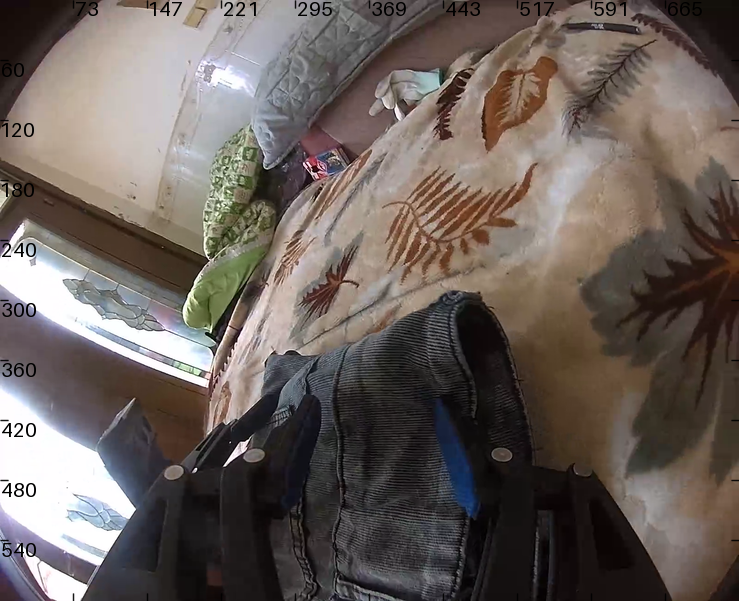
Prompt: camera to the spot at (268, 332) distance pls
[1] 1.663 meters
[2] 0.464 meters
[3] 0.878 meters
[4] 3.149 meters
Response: 2

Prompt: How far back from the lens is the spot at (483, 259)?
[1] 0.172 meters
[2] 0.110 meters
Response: 1

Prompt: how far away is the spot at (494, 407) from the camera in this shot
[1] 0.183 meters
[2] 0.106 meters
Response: 2

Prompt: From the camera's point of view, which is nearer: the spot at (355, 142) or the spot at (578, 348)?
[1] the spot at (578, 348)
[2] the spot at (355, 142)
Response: 1

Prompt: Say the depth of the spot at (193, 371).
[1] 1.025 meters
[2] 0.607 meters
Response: 1

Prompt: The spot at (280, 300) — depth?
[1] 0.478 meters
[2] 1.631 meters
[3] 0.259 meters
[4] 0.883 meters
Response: 1

